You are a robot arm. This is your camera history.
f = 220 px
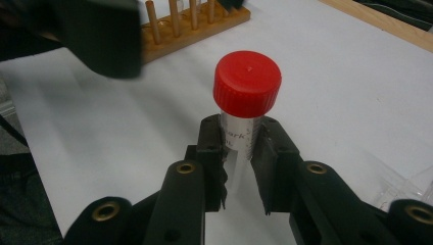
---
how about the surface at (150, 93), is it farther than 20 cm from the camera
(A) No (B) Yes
(B)
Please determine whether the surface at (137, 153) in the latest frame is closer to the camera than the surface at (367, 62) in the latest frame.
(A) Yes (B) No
(A)
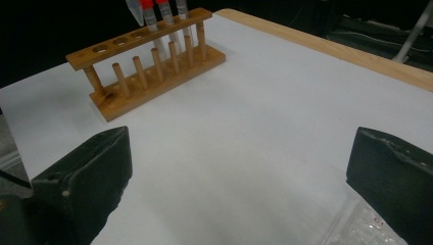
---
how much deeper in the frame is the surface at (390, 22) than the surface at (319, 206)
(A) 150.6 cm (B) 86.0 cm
(A)
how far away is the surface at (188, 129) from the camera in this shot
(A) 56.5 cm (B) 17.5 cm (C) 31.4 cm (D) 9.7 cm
(C)
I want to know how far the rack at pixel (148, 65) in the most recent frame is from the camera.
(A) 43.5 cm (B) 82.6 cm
(A)
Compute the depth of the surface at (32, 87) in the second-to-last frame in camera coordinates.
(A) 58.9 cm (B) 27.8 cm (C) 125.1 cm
(B)
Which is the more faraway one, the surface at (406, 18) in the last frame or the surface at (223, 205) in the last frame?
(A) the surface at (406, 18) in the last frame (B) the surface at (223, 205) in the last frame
(A)
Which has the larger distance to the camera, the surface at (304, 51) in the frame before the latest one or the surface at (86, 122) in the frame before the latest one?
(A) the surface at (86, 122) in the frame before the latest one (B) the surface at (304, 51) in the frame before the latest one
(B)
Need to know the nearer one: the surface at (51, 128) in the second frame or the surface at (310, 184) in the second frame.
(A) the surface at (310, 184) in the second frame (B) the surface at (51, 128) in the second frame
(A)
